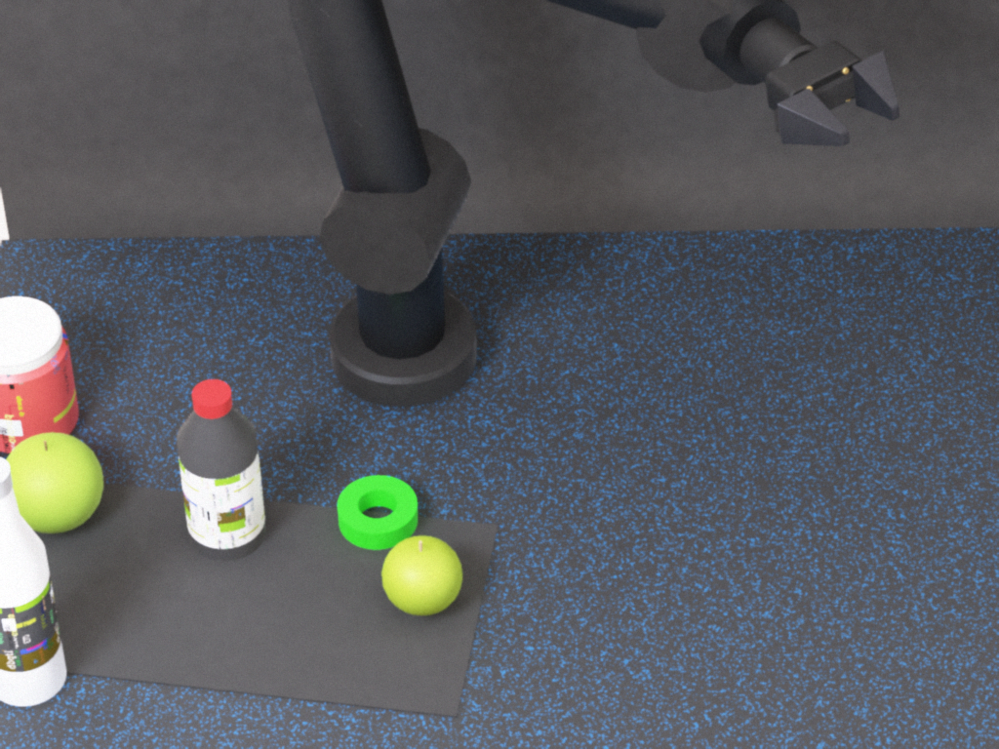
Prompt: In this picture, how far from the camera is the bottle at <220, 476>?
Response: Estimated at 2.48 metres.

Prompt: What's the depth of the point at <463, 681> in this frame?
Response: I'd estimate 2.45 metres.

Prompt: What is the depth value of the point at <678, 61>?
Response: The point at <678, 61> sits about 2.50 metres away.

